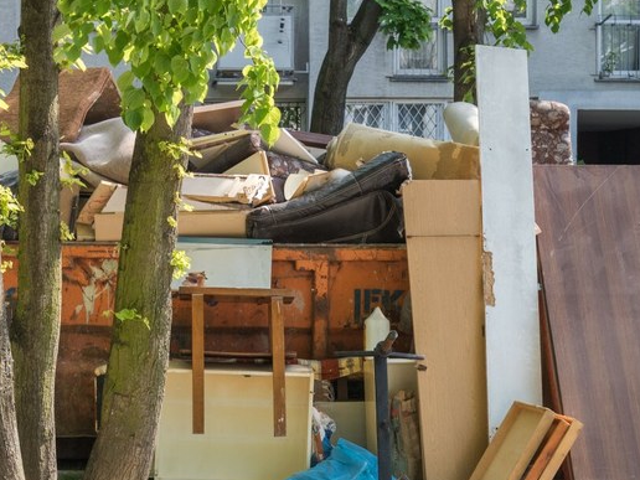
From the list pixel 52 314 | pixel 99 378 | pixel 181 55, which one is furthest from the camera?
pixel 99 378

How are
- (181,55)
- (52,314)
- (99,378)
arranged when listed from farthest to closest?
(99,378) > (52,314) > (181,55)

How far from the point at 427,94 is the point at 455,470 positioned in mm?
15909

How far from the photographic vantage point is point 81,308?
320 inches

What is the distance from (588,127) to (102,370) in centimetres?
2146

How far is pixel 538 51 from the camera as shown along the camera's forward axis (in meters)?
23.1

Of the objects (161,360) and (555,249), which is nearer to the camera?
(161,360)

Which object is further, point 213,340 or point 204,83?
point 213,340

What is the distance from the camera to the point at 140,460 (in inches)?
237

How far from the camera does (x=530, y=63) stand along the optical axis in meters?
23.2

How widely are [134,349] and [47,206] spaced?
0.96 meters

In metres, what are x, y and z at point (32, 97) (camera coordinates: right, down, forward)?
(-1.40, -0.69, 6.49)

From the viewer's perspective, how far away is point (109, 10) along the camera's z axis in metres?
5.07

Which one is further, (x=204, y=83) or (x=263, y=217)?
(x=263, y=217)

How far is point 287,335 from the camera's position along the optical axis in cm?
821

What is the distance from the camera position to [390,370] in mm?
7854

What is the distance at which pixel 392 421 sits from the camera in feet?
25.6

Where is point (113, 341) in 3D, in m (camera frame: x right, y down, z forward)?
(-0.93, 0.46, 6.07)

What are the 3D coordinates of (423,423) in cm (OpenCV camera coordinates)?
(58, 103, 760)

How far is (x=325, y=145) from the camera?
1109cm

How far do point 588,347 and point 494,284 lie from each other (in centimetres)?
64

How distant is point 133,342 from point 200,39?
59.9 inches

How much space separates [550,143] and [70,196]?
355 centimetres
